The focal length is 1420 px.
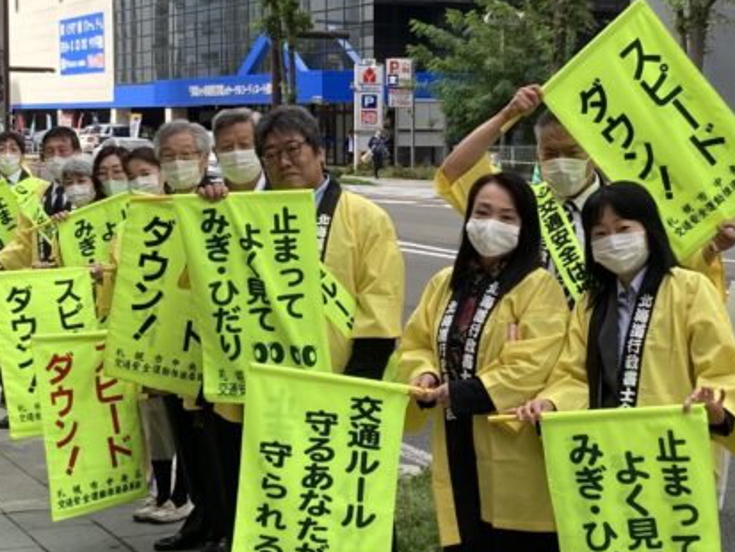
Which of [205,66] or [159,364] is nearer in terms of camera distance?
[159,364]

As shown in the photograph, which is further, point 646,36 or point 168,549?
point 168,549

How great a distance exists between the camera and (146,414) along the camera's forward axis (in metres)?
6.63

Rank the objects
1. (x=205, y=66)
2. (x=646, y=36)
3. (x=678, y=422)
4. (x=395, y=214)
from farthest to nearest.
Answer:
(x=205, y=66), (x=395, y=214), (x=646, y=36), (x=678, y=422)

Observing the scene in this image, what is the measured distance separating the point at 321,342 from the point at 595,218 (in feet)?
4.27

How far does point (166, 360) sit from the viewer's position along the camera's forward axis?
5.96 metres

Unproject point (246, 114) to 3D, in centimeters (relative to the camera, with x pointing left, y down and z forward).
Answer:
(49, -65, 579)

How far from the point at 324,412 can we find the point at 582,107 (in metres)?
1.30

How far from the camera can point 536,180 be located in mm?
5705

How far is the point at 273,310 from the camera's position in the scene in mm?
5068

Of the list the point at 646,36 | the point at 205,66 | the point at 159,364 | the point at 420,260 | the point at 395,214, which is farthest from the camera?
the point at 205,66

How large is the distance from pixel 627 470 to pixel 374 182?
127 ft

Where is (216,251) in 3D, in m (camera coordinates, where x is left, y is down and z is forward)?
(0.56, -0.09, 5.30)

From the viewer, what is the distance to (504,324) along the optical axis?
174 inches

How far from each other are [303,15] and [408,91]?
643 cm

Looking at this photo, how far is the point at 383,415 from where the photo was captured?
4.53 m

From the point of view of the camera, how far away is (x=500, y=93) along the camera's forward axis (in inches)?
1590

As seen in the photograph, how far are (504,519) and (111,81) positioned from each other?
71.7 meters

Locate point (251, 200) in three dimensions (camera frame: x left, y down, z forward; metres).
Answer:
(0.41, -0.27, 5.10)

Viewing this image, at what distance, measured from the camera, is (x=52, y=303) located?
696 cm

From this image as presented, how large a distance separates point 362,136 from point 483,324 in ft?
146

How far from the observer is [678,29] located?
32.1 m

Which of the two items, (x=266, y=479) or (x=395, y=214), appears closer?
(x=266, y=479)
